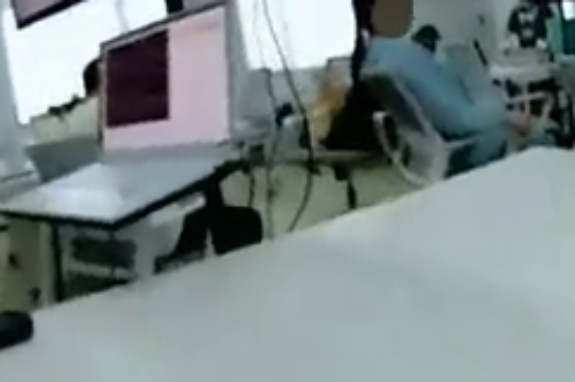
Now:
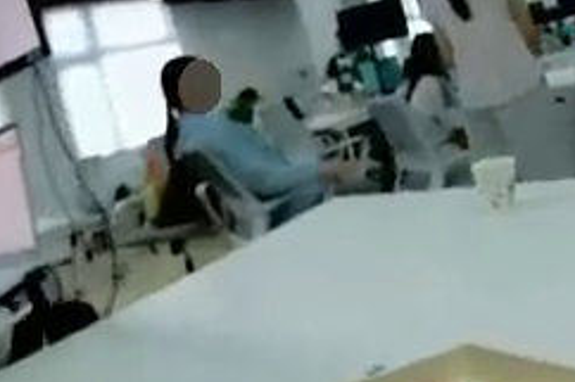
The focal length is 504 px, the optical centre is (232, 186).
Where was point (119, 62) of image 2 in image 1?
out of view
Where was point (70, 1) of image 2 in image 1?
out of view
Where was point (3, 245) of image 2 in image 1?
[188, 134]
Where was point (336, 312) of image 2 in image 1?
[573, 269]
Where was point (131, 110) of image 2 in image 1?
[307, 29]
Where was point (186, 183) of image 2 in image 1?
[364, 109]
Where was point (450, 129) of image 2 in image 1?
out of view
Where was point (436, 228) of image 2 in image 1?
out of view
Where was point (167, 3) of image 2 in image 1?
out of view
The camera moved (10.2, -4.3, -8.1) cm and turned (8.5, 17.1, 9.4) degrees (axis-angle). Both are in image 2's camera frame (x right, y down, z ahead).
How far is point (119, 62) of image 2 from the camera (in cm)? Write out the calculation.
Same point in image 1: out of view, so can't triangulate
Depth ≈ 534.2 cm
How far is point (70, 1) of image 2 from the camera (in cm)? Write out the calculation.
Same point in image 1: out of view, so can't triangulate
Depth ≈ 504.0 cm
